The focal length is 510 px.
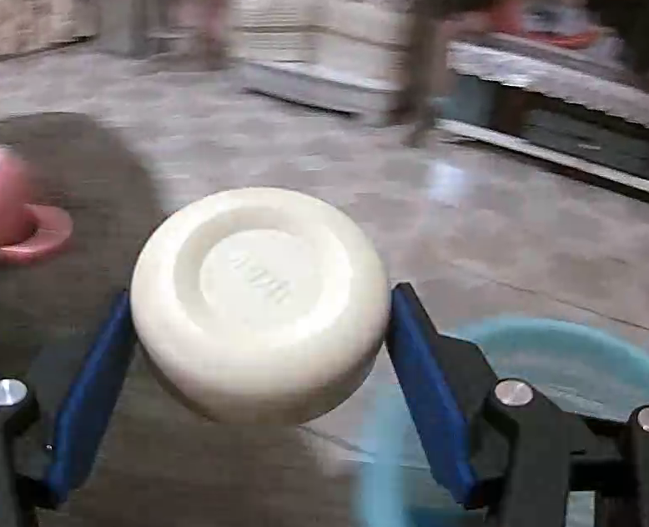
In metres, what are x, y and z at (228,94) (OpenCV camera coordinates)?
(-0.410, -0.720, 2.089)

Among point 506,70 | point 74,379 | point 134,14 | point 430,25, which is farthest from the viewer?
point 134,14

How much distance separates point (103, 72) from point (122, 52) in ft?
1.172

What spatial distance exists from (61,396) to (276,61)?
2.053 m

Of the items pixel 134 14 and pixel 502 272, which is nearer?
pixel 502 272

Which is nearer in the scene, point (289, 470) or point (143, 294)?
point (143, 294)

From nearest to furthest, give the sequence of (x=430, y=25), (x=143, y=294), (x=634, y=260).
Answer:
1. (x=143, y=294)
2. (x=634, y=260)
3. (x=430, y=25)

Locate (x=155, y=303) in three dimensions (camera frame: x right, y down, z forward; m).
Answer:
(-0.036, 0.010, 0.108)

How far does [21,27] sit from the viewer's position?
2.181m

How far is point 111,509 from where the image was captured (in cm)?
19.9

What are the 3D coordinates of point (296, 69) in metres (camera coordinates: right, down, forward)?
(-0.103, -0.763, 1.928)

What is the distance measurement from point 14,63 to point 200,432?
272.2 centimetres

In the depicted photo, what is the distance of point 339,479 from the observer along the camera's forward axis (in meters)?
0.245

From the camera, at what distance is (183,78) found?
2.222 metres

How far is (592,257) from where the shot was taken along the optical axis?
1.363 metres

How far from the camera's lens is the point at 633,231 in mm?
1508

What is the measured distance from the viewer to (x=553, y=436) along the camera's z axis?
0.242ft

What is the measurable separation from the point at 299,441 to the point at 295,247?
0.546 ft

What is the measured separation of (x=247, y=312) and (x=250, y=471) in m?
0.150

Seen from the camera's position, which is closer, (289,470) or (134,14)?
(289,470)

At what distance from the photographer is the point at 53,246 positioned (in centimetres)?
32.0

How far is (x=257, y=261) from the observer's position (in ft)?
0.392

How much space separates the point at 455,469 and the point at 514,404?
1.5 centimetres
